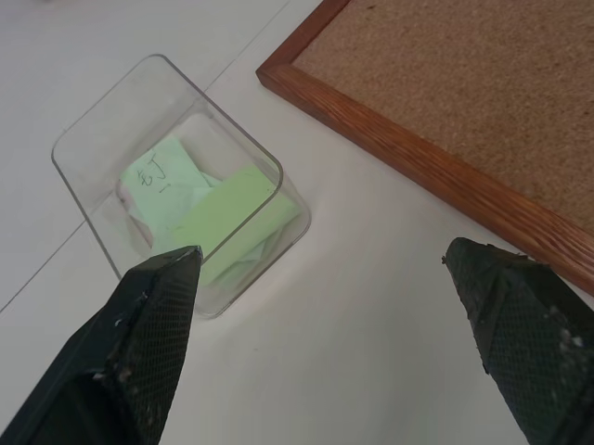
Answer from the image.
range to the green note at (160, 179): 0.246 meters.
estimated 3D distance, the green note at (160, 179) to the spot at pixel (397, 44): 0.181 meters.
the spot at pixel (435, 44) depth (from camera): 0.225 meters.
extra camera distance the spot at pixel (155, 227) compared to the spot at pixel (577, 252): 0.071 meters.
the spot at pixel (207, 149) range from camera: 0.251 meters.
